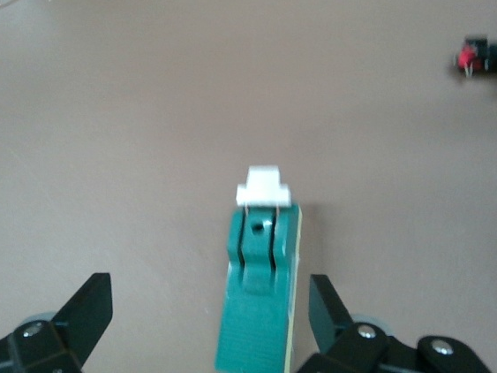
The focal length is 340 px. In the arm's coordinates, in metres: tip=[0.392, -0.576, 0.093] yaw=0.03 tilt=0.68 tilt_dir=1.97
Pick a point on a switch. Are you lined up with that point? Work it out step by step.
Switch: pixel (259, 290)
Going straight down, the gripper lands at: (248, 313)
Gap right in the image: about 0.008 m
Gap up in the image: about 0.014 m
Image right, in the arm's axes = (cos(yaw), sin(yaw)) = (cos(0.03), sin(0.03)) = (1.000, 0.030)
Image up, in the arm's axes = (-sin(yaw), cos(yaw)) = (-0.030, 1.000)
Move = gap right * image right + gap up * image up = 0.008 * (1.000, 0.030) + 0.014 * (-0.030, 1.000) = (0.008, 0.014) m
New position = tip + move = (0.392, -0.576) + (0.008, 0.014) = (0.400, -0.562) m
Length of the move = sqrt(0.008^2 + 0.014^2) = 0.016 m
Lined up (within 0.02 m)? 0.016 < 0.02, so yes
